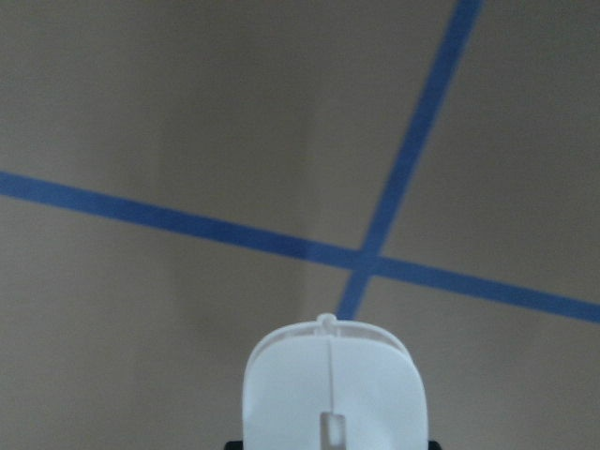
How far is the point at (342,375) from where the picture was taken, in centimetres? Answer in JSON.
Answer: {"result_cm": 13.4}
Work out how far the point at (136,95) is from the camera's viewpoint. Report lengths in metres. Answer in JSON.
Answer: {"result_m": 0.181}
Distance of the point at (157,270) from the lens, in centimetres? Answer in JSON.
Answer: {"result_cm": 20.4}
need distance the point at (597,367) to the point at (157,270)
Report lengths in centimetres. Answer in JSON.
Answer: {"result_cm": 23.7}
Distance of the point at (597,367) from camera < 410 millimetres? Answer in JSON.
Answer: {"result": true}
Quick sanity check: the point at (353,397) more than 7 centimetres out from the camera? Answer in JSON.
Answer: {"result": true}
